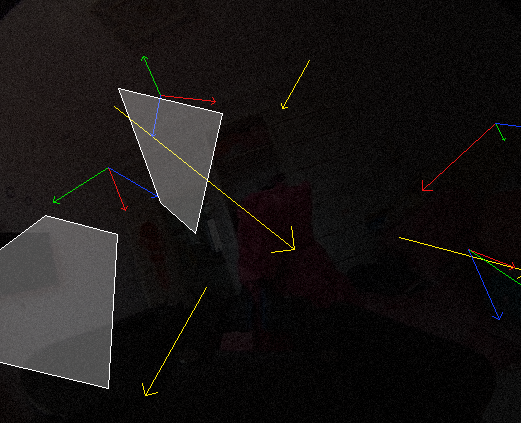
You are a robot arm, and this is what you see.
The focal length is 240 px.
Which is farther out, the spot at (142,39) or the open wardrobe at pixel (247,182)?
the open wardrobe at pixel (247,182)
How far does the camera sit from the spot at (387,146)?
roughly 1.71 m
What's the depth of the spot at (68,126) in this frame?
roughly 1.52 m
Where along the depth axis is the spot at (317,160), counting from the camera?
roughly 2.29 m
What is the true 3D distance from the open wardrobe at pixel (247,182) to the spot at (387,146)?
roughly 1.58 m
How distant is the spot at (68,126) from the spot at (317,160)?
roughly 2.40 m
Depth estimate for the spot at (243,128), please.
roughly 2.54 m
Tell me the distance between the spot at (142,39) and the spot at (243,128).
roughly 1.56 m
